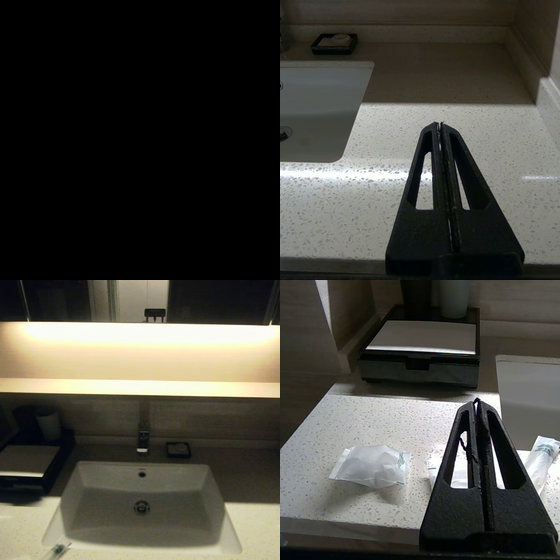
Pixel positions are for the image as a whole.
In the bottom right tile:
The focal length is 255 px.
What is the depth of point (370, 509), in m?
0.304
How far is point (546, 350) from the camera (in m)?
0.628
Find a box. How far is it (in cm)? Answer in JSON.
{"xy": [420, 353], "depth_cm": 44.9}
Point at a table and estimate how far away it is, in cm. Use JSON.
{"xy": [323, 428], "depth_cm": 40.8}
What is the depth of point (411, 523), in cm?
28.8
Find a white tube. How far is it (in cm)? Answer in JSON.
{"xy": [541, 460], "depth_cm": 33.7}
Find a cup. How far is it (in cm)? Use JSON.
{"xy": [455, 297], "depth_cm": 56.5}
